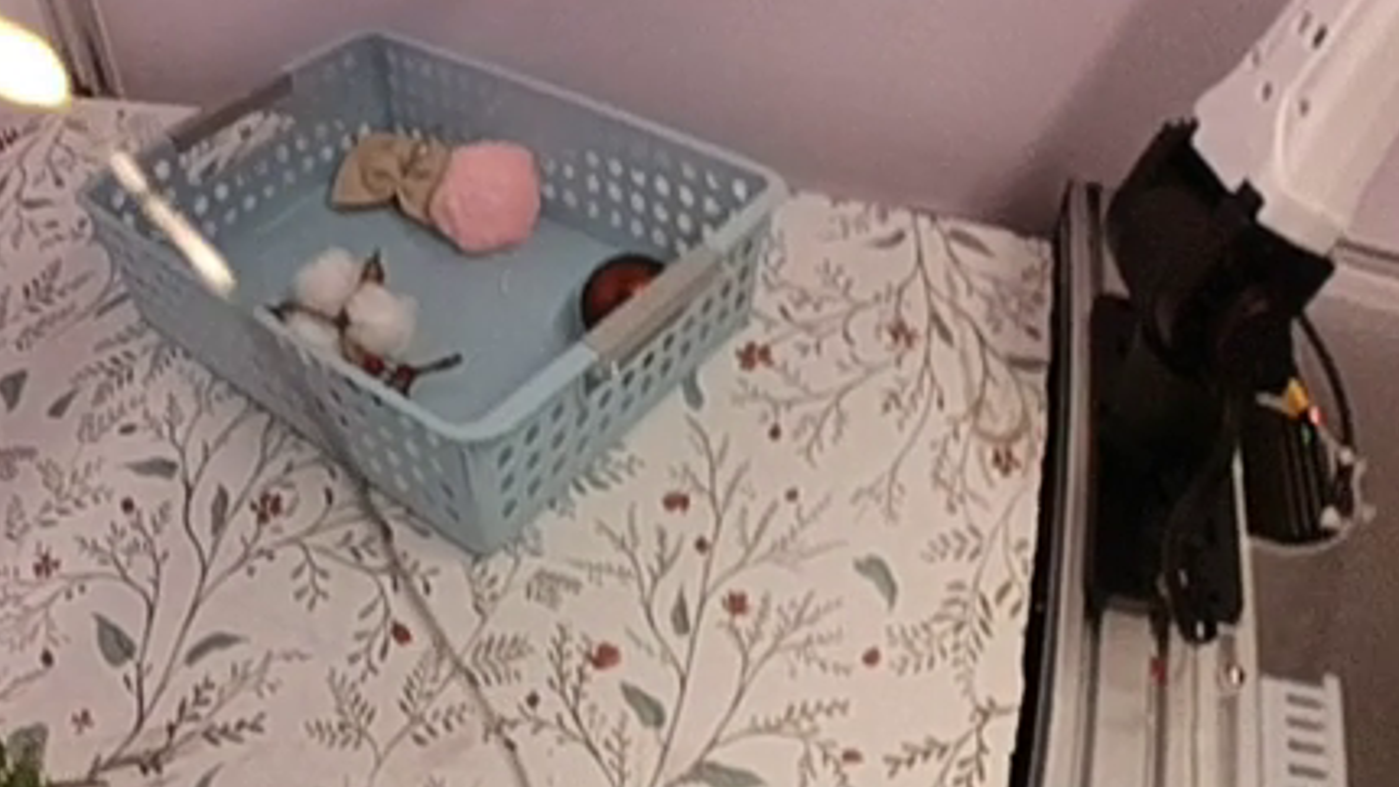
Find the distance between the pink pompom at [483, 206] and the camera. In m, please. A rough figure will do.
Approximately 0.57 m.

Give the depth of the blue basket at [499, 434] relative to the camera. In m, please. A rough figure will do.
Maybe 0.38 m.

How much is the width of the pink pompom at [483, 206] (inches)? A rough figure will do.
It's about 2 in across.

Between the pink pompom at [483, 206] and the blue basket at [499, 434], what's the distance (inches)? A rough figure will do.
I'd say 9 in.

